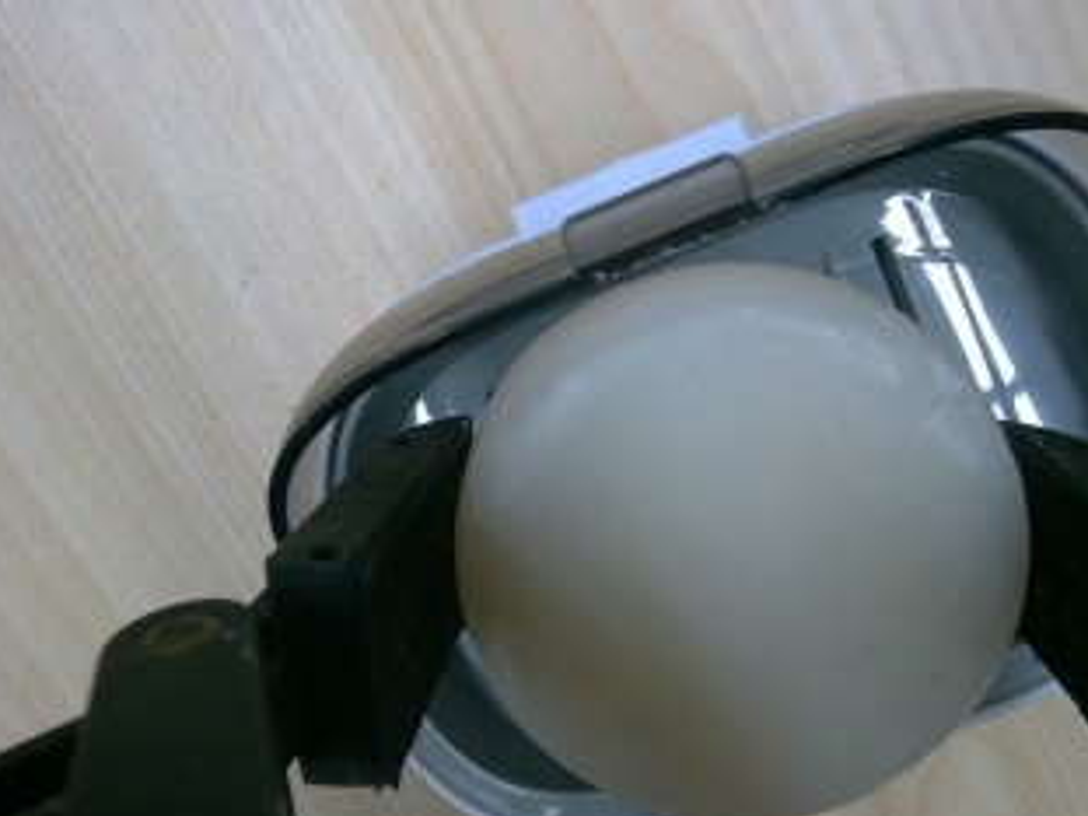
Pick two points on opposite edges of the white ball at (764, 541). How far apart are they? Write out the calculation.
True size ≈ 6.3 cm
Endpoints: (460, 541), (1026, 541)
Apparent size = 1026 - 460 = 566 px
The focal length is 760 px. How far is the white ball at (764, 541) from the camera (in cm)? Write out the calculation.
Depth = focal length * true size / apparent size = 760 * 6.3 / 566 = 8.5 cm
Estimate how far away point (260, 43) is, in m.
0.136
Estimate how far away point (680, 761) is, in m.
0.084
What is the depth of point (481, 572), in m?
0.084
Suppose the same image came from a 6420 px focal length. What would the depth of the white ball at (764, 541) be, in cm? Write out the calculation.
Depth = focal length * true size / apparent size = 6420 * 6.3 / 566 = 71.5 cm
